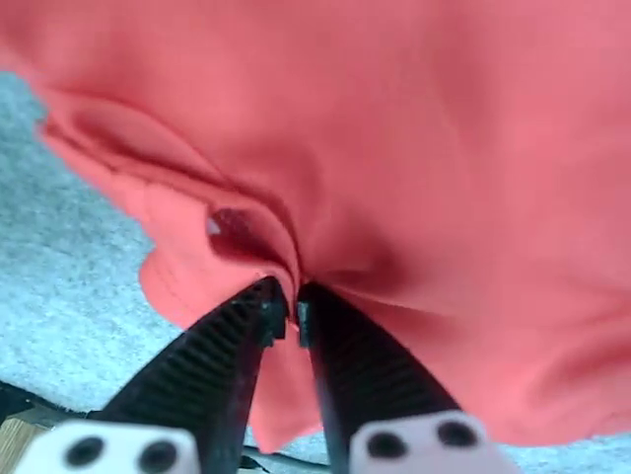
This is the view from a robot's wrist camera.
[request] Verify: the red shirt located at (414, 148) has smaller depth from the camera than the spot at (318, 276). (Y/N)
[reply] Y.
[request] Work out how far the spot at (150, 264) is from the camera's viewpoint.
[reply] Around 135 mm.
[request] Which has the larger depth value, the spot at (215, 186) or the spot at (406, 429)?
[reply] The spot at (215, 186).
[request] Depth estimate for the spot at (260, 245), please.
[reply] Around 121 mm.
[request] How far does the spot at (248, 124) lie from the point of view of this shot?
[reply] Around 97 mm.
